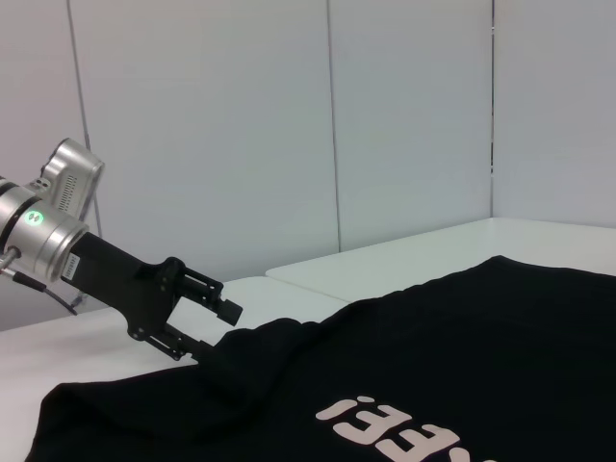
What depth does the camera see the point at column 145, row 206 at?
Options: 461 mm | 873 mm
873 mm
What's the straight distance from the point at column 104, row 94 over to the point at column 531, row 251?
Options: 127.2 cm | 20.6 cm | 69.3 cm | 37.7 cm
69.3 cm
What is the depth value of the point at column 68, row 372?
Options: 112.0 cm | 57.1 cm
57.1 cm
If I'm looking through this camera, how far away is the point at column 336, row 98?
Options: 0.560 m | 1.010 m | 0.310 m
1.010 m
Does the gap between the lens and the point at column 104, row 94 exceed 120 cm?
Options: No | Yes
No
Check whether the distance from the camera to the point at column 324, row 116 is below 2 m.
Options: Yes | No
Yes
